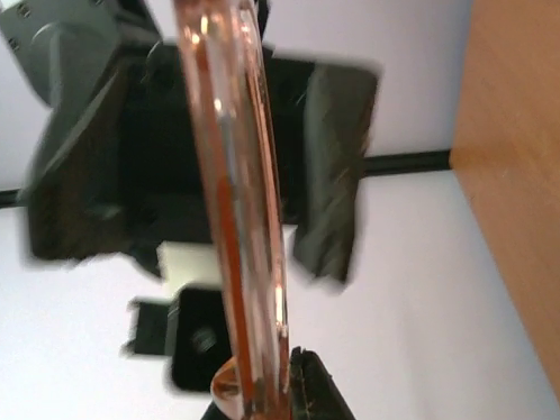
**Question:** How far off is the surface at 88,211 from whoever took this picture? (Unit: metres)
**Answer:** 0.104 m from the camera.

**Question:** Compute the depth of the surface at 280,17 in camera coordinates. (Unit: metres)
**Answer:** The depth is 0.696 m.

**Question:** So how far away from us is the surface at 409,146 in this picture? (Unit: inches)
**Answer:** Its depth is about 32.9 in.

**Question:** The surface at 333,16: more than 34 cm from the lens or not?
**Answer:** yes

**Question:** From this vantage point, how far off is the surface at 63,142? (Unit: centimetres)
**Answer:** 8.8 cm or so.

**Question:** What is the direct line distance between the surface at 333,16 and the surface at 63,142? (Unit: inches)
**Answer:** The distance is about 26.7 in.

